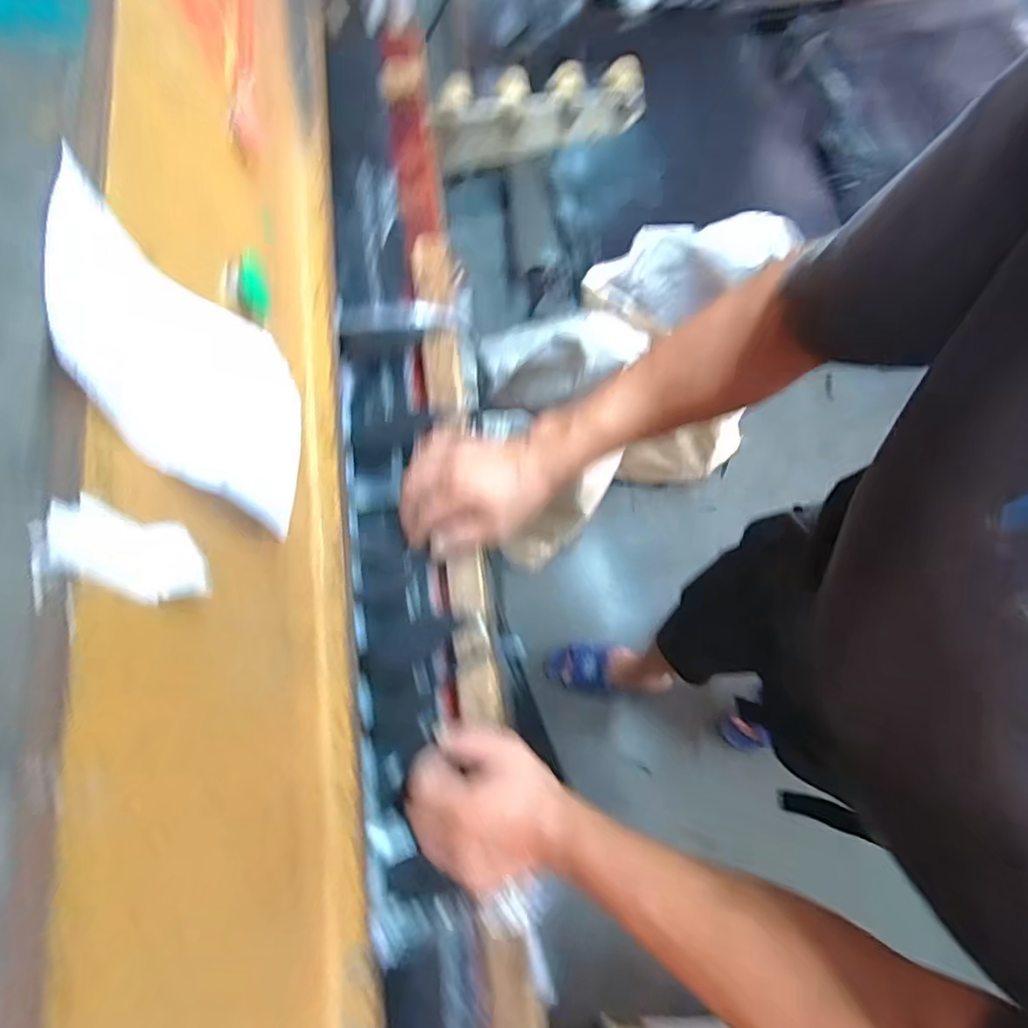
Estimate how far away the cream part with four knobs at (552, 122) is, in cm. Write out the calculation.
Endpoints: (433, 128), (644, 89)
Real size ≈ 28.9 cm
Size in the image = √((644 - 433)² + (128 - 89)²) = 215 px
Focal length ≈ 580 px
Depth = focal length · real size / size in the image = 580 · 28.9 / 215 = 78.0 cm
